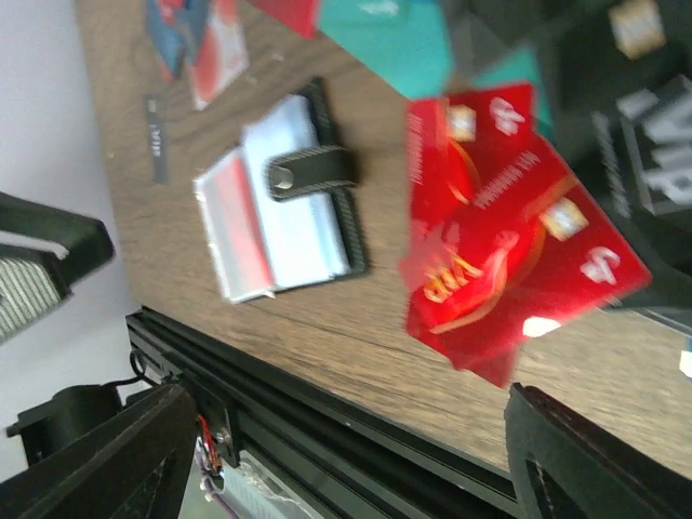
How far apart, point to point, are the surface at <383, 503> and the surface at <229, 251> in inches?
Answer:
7.3 in
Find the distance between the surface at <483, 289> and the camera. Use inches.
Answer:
6.3 in
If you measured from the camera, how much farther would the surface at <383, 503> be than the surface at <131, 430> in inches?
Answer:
6.6 in
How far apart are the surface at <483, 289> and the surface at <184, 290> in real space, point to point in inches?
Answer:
13.9 in
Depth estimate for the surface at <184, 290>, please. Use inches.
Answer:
17.2 in
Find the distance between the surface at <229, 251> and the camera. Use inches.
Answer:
11.5 in
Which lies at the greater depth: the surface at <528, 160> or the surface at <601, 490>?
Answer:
The surface at <528, 160>
